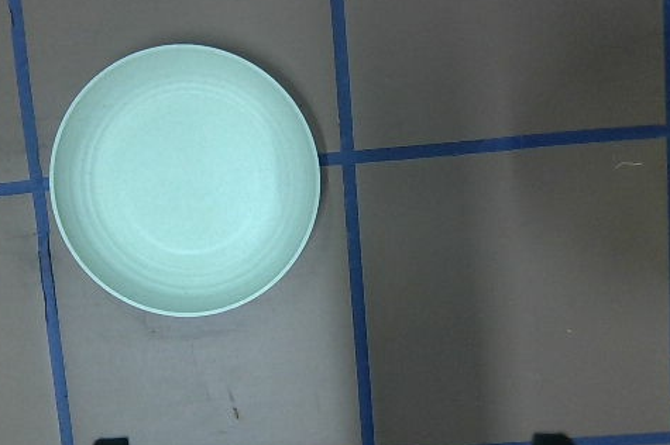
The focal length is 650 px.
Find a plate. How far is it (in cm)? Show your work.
Pixel: (185, 159)
Endpoints: (88, 84), (281, 276)
Size in pixels = sqrt((281 - 88)**2 + (276 - 84)**2) = 272 px
Physical size ~ 20.0 cm
Depth = focal length * physical size / size in pixels = 650 * 20.0 / 272 = 47.8 cm
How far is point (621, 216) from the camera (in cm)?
49.4
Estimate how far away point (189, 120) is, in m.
0.50
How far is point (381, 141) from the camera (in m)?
0.50
